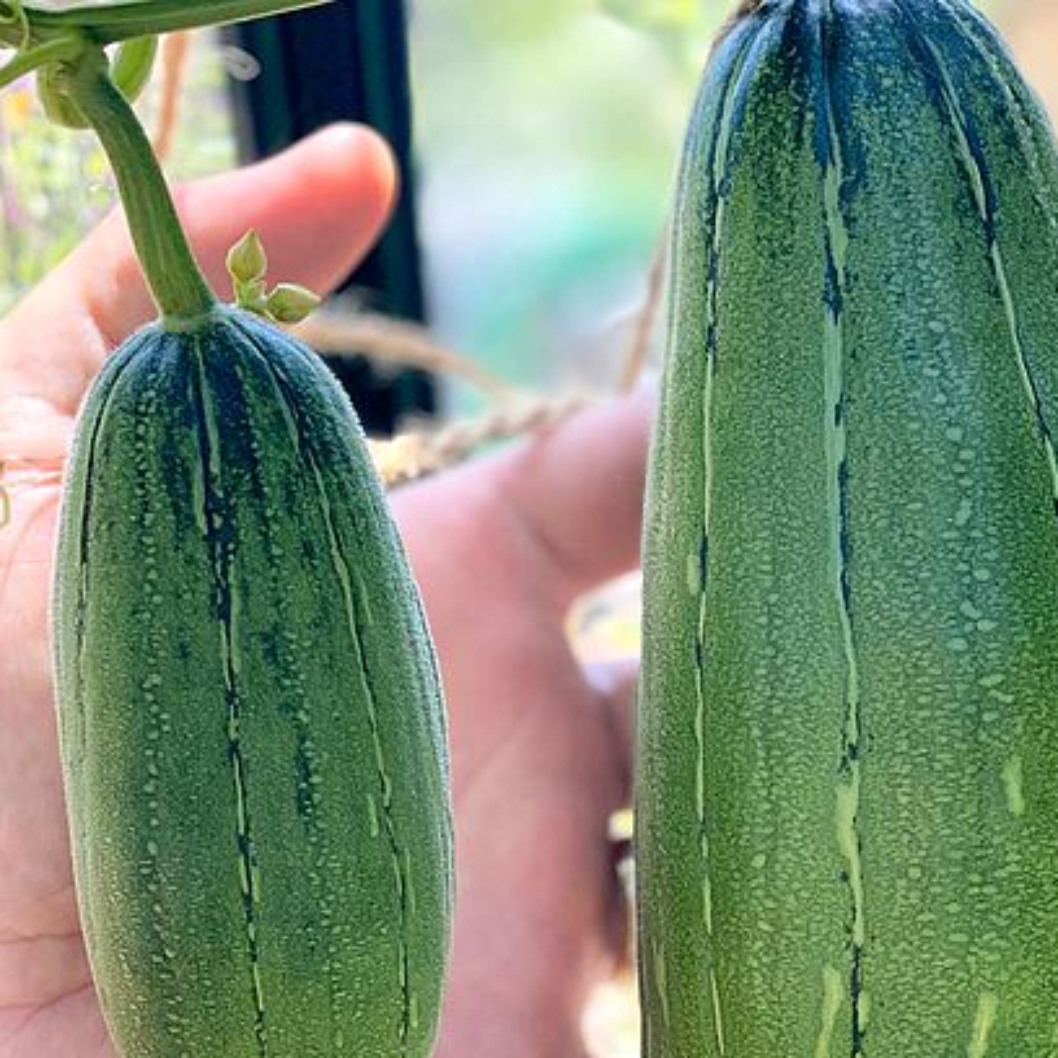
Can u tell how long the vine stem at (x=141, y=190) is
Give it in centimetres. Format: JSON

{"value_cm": 3.1}

